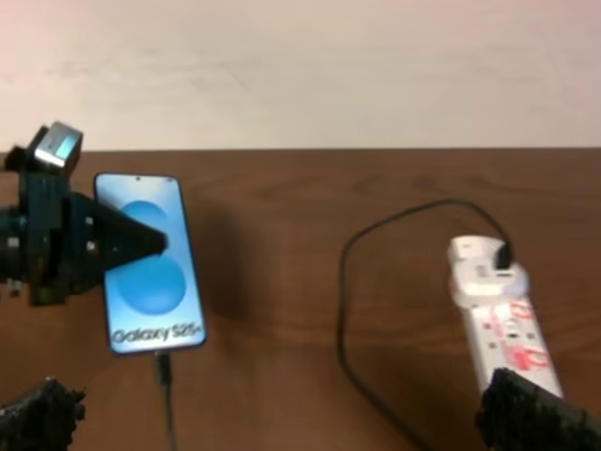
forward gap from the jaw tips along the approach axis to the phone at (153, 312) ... 22 cm
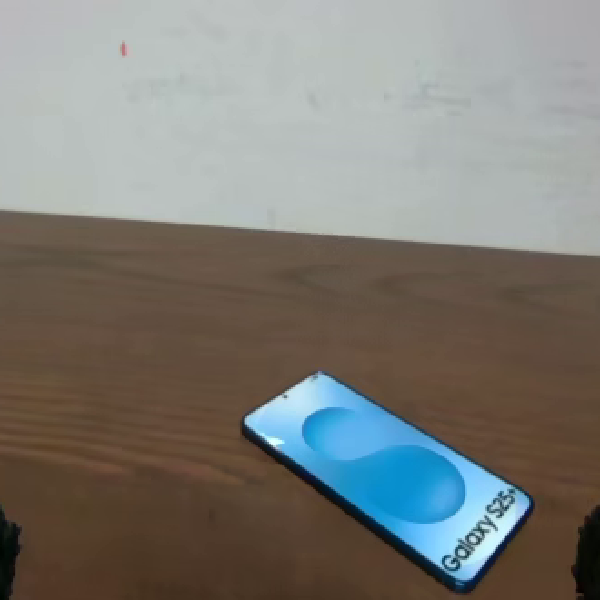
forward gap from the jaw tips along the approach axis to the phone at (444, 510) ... 16 cm
